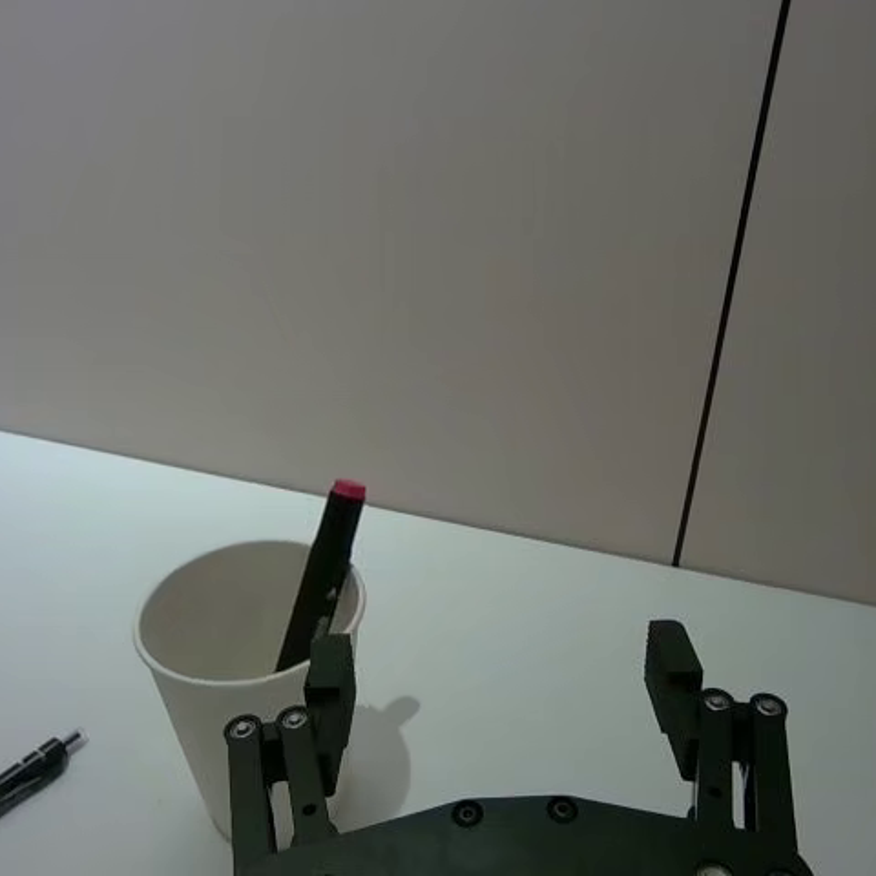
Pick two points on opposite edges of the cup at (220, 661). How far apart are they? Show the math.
Actual span ≈ 12.1 cm
Endpoints: (220, 550), (220, 831)
Span in pixels = 831 − 550 = 281 px
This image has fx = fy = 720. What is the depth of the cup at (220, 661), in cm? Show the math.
Depth = focal length × actual span / span in pixels = 720 × 12.1 / 281 = 31.0 cm
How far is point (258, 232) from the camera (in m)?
0.479
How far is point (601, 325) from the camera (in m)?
0.443
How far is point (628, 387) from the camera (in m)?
0.456
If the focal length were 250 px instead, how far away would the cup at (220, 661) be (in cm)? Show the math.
Depth = focal length × actual span / span in pixels = 250 × 12.1 / 281 = 10.8 cm
